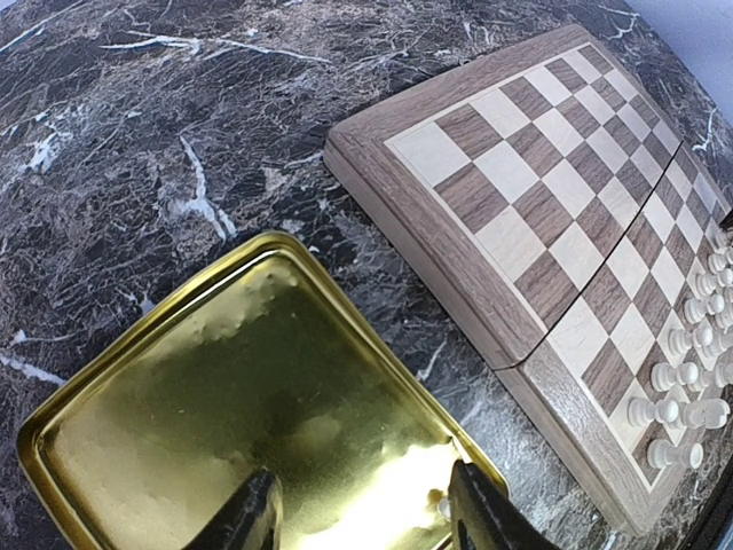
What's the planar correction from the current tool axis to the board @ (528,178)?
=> 9.0 centimeters right and 5.6 centimeters up to line up with the board @ (528,178).
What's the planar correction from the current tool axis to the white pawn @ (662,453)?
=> 16.1 centimeters right and 6.1 centimeters down to line up with the white pawn @ (662,453).
